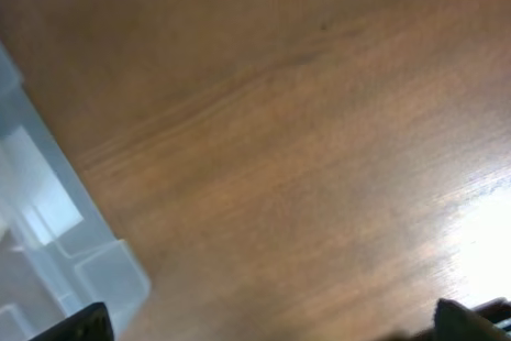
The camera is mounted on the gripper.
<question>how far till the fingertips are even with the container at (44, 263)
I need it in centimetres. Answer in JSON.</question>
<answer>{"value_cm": 26.7}</answer>
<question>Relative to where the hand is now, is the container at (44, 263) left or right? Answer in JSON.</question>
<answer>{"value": "left"}</answer>
